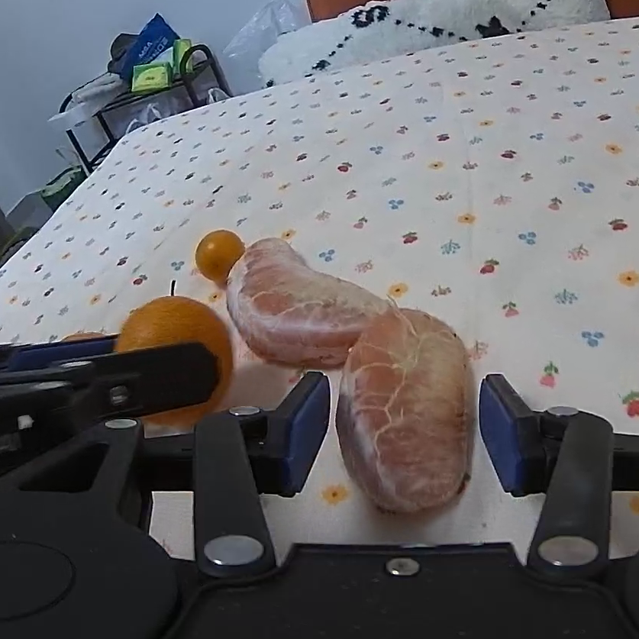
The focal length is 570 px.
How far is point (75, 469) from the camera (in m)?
0.074
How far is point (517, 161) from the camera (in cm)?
27.1
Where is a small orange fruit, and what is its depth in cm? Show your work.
Location: (218, 251)
Edge pixels: (204, 276), (231, 231)
Size in the image = sqrt((231 - 204)^2 + (276 - 231)^2) = 52 px
Actual size ≈ 2.4 cm
Depth = focal length * actual size / size in the image = 570 * 2.4 / 52 = 26.3 cm
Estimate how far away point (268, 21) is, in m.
1.545
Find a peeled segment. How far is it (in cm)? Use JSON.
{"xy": [401, 413], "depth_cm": 12.9}
